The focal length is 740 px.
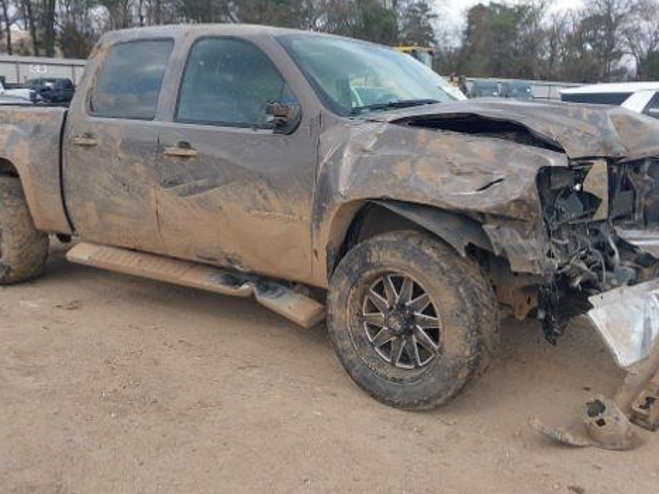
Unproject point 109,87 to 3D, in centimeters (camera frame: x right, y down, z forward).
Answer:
(-149, -108, 505)

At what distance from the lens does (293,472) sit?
3.18m

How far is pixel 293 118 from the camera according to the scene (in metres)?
4.00

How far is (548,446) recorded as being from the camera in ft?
11.2

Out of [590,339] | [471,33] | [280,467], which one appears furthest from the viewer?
[471,33]

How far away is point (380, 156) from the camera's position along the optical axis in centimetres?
366

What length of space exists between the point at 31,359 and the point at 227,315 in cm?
135

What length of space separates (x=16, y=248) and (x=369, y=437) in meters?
3.46

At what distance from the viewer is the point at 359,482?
311 centimetres

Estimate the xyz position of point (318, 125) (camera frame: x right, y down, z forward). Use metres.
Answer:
(-0.06, -0.65, 3.95)

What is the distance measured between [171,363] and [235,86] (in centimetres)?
167

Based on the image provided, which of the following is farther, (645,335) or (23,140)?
(23,140)

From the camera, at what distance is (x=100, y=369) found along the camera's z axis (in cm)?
421

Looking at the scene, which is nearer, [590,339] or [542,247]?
[542,247]

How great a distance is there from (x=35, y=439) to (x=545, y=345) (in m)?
2.98

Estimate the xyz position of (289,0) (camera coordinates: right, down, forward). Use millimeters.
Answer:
(-2934, -18047, 54269)

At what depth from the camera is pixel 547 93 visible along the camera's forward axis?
123ft

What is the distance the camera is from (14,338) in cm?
467

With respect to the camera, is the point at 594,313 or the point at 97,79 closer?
the point at 594,313

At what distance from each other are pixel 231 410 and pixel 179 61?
2.23m

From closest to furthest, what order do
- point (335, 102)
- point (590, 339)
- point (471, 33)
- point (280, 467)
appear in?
point (280, 467), point (335, 102), point (590, 339), point (471, 33)

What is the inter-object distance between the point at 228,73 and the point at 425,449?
2.47m

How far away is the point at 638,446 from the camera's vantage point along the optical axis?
133 inches
